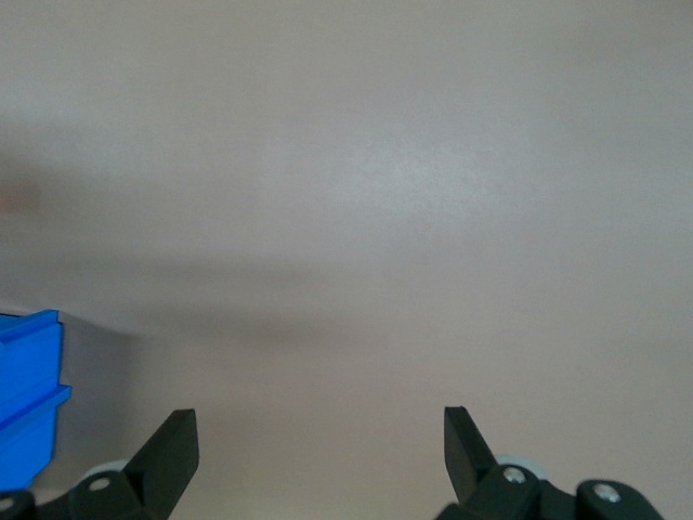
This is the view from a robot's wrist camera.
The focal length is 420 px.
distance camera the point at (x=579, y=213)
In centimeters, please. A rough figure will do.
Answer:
62 cm.
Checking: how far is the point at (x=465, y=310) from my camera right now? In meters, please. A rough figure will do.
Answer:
0.63 m.
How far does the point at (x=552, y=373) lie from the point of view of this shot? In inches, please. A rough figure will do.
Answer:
25 in.
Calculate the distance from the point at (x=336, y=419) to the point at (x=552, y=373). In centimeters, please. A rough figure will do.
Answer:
34 cm.
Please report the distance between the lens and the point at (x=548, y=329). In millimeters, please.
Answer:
639 mm.
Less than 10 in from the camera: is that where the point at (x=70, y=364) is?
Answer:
No.
